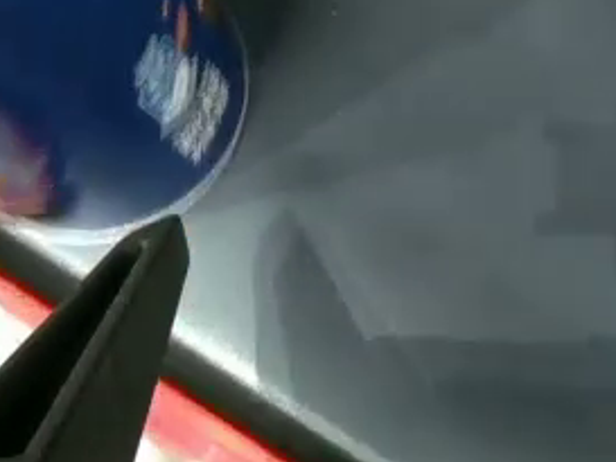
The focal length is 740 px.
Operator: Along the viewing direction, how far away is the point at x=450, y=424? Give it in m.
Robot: I'd say 0.149 metres.
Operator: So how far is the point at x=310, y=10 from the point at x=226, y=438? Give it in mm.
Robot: About 96 millimetres.
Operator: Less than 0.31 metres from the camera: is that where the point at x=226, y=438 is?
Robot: yes
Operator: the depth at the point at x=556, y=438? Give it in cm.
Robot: Depth: 14.6 centimetres.
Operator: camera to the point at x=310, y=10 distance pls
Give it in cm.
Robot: The point at x=310, y=10 sits about 17.0 centimetres away.
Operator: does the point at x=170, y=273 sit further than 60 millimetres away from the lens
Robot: yes
